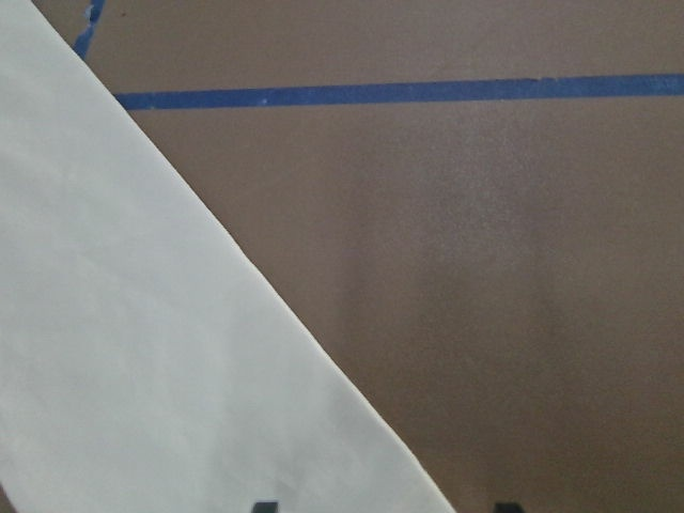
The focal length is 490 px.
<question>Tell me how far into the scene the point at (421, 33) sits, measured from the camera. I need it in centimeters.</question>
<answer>22.9</answer>
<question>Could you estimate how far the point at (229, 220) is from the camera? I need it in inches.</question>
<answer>8.4</answer>
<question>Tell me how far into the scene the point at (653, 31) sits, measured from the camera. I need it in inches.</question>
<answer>8.2</answer>
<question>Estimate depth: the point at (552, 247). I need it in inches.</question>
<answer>7.3</answer>
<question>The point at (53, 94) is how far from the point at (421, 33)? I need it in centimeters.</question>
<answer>19.2</answer>
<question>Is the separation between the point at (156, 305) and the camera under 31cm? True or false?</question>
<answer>True</answer>
